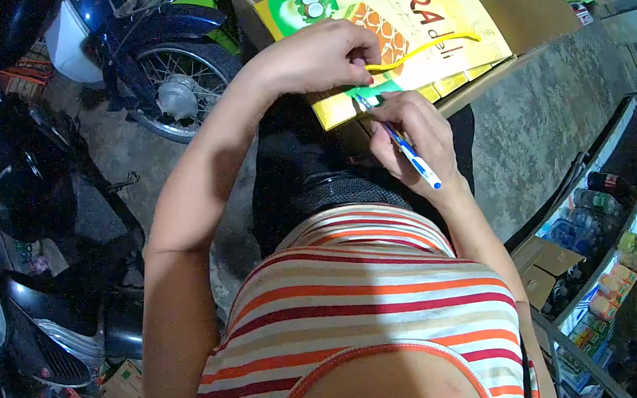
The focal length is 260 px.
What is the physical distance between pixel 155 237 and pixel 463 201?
1.087 ft

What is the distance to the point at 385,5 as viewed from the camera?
0.253m

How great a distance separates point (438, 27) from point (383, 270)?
305 millimetres

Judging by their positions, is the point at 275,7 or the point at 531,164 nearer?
the point at 275,7

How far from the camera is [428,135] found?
0.665ft

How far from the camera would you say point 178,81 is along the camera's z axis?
2.235 ft

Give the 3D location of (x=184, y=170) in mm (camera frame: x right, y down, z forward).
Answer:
(-120, -27, 207)

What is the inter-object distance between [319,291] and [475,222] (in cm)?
21.1

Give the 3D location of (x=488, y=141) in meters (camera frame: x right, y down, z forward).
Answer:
(0.727, -0.270, 0.927)

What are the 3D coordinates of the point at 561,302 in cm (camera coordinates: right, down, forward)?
(83.0, 34.5, 53.4)

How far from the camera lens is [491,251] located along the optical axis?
0.862 feet

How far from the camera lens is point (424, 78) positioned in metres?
0.267

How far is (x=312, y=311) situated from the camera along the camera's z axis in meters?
0.160

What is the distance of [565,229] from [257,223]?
49.98 inches

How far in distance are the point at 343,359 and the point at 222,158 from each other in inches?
7.24

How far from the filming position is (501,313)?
0.492ft

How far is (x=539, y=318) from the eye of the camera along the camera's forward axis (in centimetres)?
54.5

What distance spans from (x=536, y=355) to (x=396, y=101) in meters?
0.317

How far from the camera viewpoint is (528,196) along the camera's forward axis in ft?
3.117

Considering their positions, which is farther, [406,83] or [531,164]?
[531,164]
